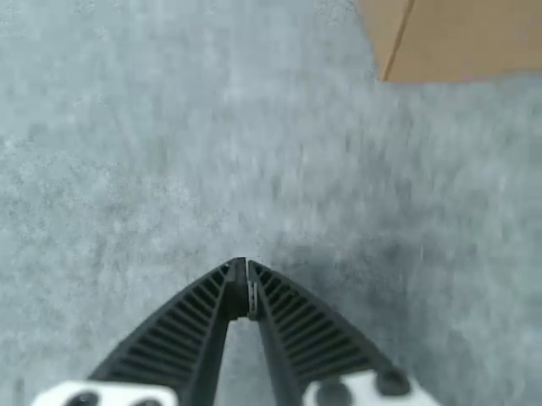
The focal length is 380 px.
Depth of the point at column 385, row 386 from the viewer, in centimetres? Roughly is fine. Approx. 7 cm.
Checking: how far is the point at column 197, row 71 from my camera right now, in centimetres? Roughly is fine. Approx. 23 cm.
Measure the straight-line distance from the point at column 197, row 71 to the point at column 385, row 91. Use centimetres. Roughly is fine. Approx. 11 cm.
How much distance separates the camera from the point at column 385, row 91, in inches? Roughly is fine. Approx. 9 in.
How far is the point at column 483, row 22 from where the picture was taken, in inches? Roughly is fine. Approx. 7 in.
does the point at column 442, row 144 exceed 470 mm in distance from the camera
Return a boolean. False
